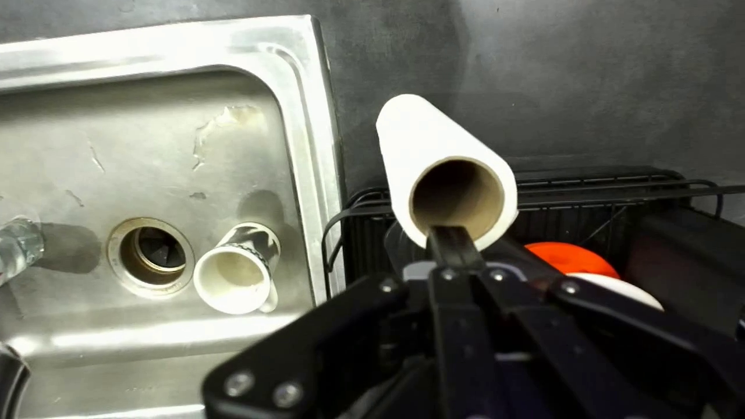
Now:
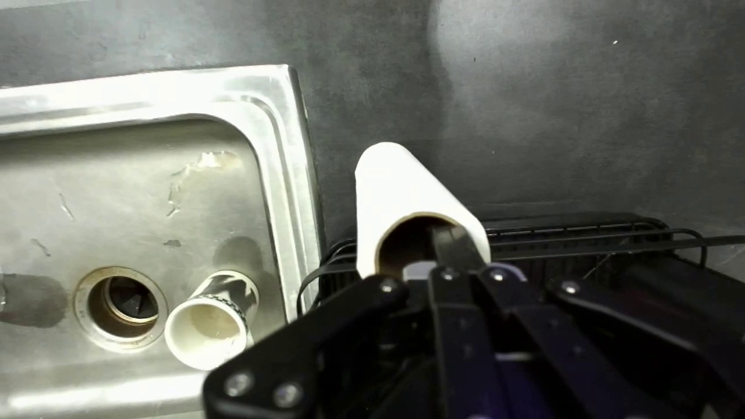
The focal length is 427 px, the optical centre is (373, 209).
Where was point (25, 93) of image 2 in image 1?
[57, 45]
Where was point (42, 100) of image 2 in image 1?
[74, 52]
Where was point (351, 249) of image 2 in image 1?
[374, 196]
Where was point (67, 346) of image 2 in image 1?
[102, 291]
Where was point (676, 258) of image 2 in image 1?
[692, 209]
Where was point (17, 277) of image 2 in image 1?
[54, 226]
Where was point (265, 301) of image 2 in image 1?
[286, 252]
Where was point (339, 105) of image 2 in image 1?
[361, 56]
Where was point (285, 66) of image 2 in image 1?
[308, 16]
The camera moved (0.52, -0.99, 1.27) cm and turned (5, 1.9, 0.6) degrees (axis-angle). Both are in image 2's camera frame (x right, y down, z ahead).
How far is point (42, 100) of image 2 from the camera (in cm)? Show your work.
In image 1: (74, 52)
Lens distortion: small
Corrected for the turn = (74, 52) rotated by (-5, -1.9, -0.6) degrees = (60, 93)
Disparity in x = 60 - 42 = 18 px
Pixels from centre = 60 - 373 = -313 px
Depth = (focal length × move right - pixels from centre × move ahead) / disparity = (427 × 0.52 - (-313) × 1.27) / 18 = (222.04 - (-397.51)) / 18 = 619.55 / 18 = 34.4 cm
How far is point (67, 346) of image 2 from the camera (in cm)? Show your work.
In image 1: (102, 291)
Lens distortion: small
Corrected for the turn = (102, 291) rotated by (-5, -1.9, -0.6) degrees = (77, 336)
Disparity in x = 77 - 67 = 10 px
Pixels from centre = 77 - 373 = -296 px
Depth = (focal length × move right - pixels from centre × move ahead) / disparity = (427 × 0.52 - (-296) × 1.27) / 10 = (222.04 - (-375.92)) / 10 = 597.96 / 10 = 59.8 cm
